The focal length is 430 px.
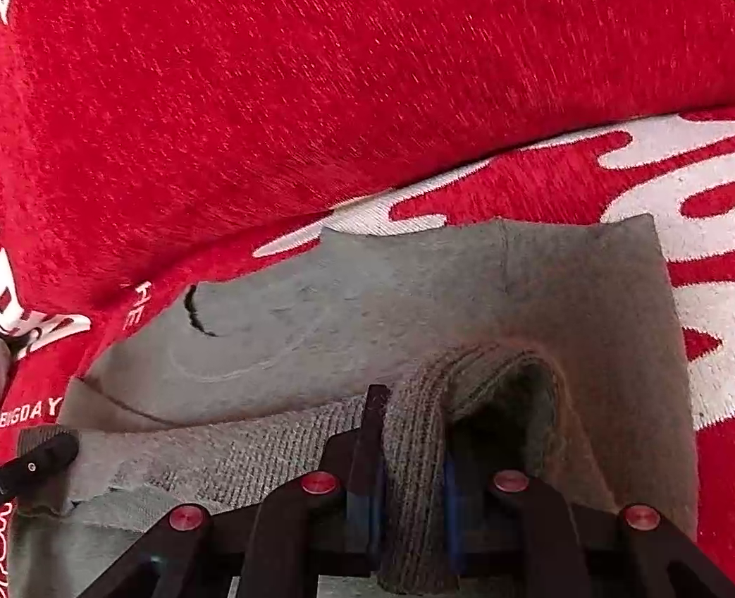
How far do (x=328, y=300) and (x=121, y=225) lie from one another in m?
0.178

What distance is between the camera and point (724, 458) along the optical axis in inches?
3.89

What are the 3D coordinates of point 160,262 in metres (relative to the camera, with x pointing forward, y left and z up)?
(0.332, 0.173, 0.029)

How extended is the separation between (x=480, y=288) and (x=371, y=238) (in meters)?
0.077

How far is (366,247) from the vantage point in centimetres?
23.2

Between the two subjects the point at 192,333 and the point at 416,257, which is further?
the point at 192,333

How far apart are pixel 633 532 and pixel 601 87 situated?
0.202 meters

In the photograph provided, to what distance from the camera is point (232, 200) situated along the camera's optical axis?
10.26 inches

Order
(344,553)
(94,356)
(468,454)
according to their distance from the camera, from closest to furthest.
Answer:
(344,553) < (468,454) < (94,356)

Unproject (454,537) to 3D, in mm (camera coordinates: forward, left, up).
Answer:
(68, -15, -43)

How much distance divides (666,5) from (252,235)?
0.294 meters

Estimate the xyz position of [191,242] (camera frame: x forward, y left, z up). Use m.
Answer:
(0.305, 0.133, 0.042)

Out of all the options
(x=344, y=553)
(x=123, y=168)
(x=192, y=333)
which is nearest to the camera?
(x=344, y=553)

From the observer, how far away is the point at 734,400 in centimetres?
10.7

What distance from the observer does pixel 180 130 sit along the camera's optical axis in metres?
0.222

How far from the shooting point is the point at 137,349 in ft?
1.020

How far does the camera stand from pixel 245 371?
0.753ft

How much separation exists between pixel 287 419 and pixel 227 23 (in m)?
0.188

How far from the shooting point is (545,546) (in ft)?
0.193

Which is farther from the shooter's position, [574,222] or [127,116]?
[127,116]

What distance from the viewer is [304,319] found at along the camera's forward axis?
23.0cm

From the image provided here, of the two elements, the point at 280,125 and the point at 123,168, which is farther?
the point at 123,168

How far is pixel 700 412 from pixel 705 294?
0.169ft
